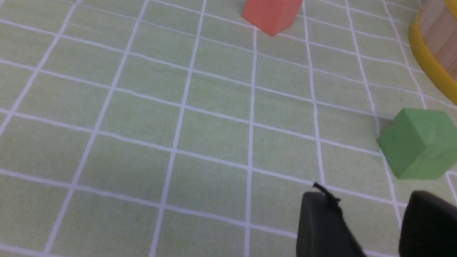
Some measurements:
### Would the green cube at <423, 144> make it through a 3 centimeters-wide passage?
no

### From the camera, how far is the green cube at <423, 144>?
26.8 centimeters

